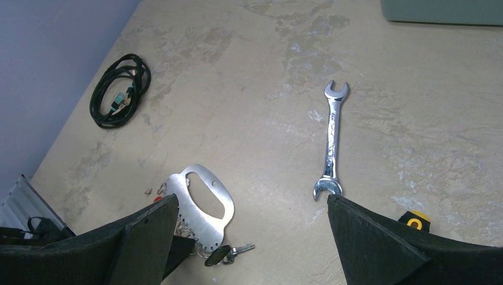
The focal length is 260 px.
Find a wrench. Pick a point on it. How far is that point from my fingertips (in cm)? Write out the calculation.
Where the fingertips would meet: at (252, 191), depth ≈ 14.8 cm
Wrench: at (327, 183), depth ≈ 31.9 cm
Ahead = object depth - fingertip depth = 31.9 - 14.8 = 17.1 cm
Right of the fingertips ≈ 9.0 cm
Down from the fingertips ≈ 2.0 cm
Distance = sqrt(ahead^2 + right^2 + down^2) = sqrt(17.1^2 + 9.0^2 + 2.0^2) = 19.4 cm
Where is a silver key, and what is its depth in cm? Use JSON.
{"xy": [236, 250], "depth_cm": 34.2}
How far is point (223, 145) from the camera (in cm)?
41.2
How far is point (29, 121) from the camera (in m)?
0.617
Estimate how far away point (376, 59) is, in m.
0.351
